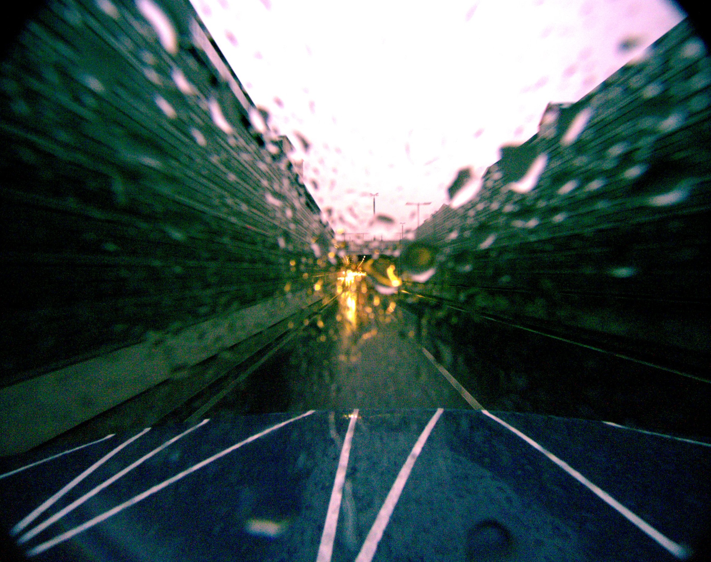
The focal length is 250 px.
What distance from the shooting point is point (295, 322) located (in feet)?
31.2

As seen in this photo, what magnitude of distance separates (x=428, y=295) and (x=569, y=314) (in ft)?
42.3

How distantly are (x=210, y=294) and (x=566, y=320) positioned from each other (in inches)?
329

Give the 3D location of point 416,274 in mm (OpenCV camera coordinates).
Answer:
(5762, -861, 24139)

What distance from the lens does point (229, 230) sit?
554cm

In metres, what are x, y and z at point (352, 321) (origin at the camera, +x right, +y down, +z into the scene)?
(-0.18, 1.52, 10.23)

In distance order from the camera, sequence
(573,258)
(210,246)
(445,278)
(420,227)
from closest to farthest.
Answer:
1. (210,246)
2. (573,258)
3. (445,278)
4. (420,227)

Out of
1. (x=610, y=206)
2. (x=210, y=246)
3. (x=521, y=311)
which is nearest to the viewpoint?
(x=210, y=246)

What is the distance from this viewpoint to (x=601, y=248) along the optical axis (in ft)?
18.4

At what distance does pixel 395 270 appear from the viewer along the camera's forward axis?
36.2 meters

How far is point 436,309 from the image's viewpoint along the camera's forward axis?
17361 millimetres

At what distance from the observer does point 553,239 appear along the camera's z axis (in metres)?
7.04

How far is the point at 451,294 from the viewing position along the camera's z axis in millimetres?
14457

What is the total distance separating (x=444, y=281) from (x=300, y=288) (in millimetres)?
9386

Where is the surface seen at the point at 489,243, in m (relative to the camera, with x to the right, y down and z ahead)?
(5.59, -1.70, 10.50)

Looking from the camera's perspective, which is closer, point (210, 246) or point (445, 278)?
point (210, 246)

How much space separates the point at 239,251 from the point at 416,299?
64.2ft

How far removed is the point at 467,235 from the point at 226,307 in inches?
456

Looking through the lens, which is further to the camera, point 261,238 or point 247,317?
point 261,238

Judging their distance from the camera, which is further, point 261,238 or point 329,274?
point 329,274

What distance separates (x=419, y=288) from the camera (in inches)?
883

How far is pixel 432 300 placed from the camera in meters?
16.5

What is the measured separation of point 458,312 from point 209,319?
472 inches
